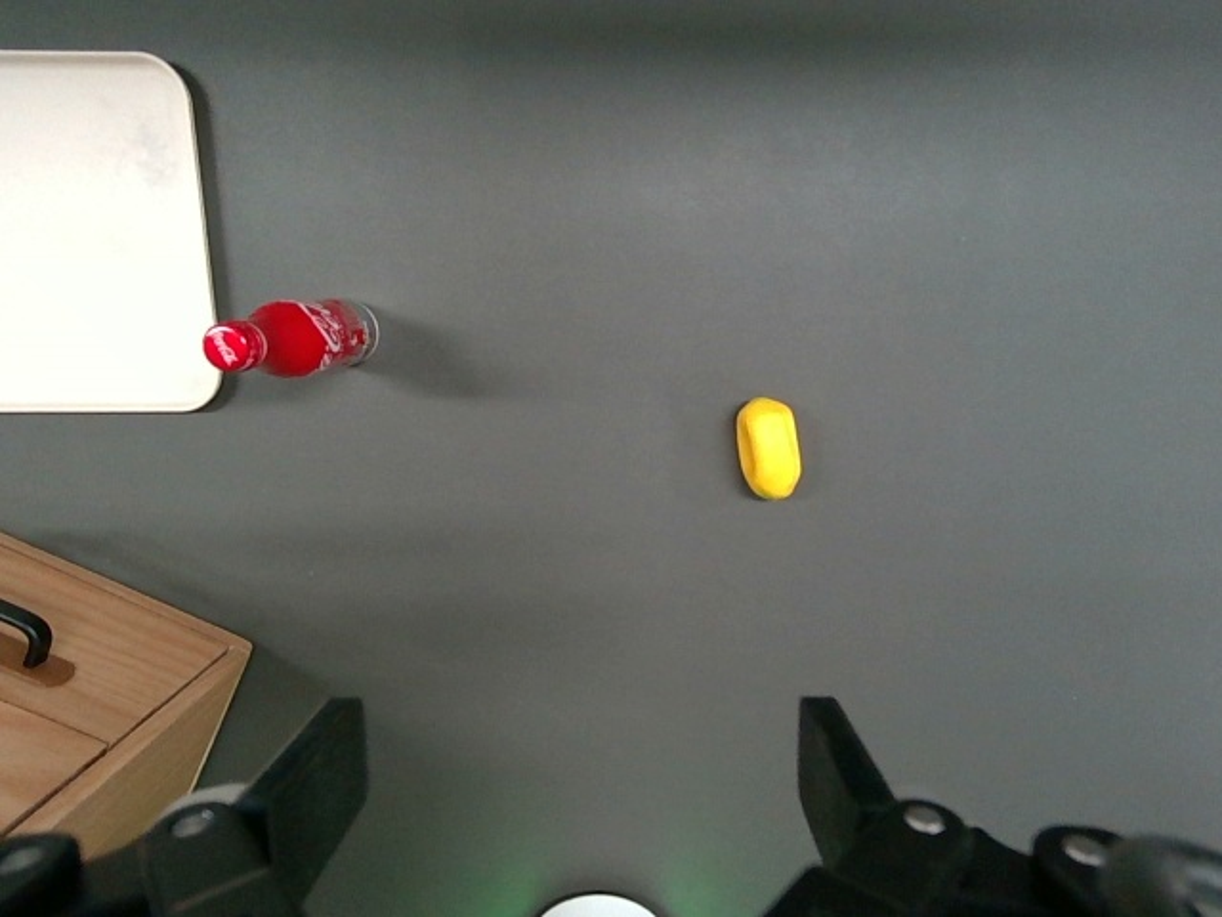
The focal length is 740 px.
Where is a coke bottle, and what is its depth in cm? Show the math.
Position in the image: (291, 339)
Endpoints: (289, 300), (292, 376)
Size in pixels = √((292 - 289)² + (376 - 300)²) = 76 px
True size ≈ 5.0 cm
Distance = focal length · true size / size in pixels = 740 · 5.0 / 76 = 48.7 cm
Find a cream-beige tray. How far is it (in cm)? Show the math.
Position in the image: (96, 230)
Endpoints: (110, 52), (110, 411)
Size in pixels = 411 - 52 = 359 px
True size ≈ 27.1 cm
Distance = focal length · true size / size in pixels = 740 · 27.1 / 359 = 55.9 cm
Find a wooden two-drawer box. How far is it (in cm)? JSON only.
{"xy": [96, 709], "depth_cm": 49.6}
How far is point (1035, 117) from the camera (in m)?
0.558
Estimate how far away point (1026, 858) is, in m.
0.096
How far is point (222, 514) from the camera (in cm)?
61.8
